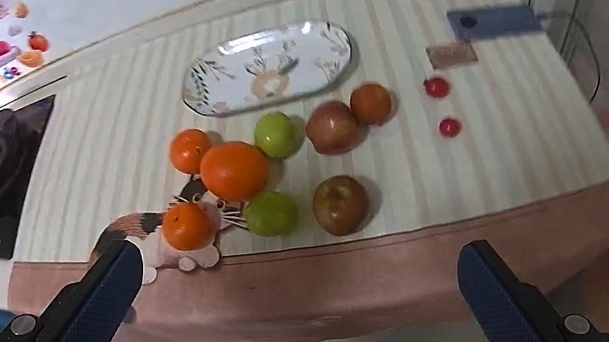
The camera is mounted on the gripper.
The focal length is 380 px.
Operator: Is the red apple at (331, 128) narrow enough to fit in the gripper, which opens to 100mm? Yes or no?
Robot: Yes
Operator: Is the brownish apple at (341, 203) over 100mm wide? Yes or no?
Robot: No
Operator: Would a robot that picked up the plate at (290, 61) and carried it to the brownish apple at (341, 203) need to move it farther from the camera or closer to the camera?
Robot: Closer
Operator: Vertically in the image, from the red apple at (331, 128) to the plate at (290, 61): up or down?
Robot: Up
